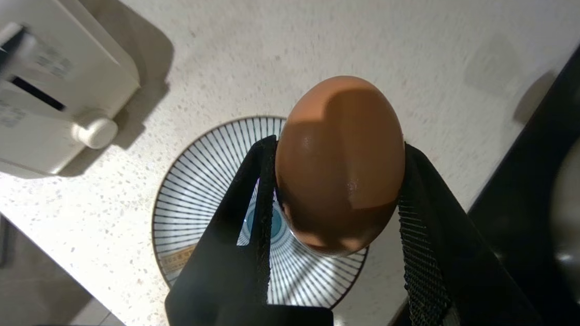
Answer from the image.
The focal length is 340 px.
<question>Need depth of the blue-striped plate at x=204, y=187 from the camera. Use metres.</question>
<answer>0.280</answer>
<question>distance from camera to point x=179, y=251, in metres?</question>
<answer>0.270</answer>
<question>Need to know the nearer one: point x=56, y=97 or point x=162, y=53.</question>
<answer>point x=56, y=97</answer>
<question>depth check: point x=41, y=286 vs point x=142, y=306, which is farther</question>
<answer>point x=41, y=286</answer>
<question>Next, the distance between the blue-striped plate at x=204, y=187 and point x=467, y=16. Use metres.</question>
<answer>0.303</answer>
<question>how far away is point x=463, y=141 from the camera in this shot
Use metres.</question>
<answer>0.299</answer>
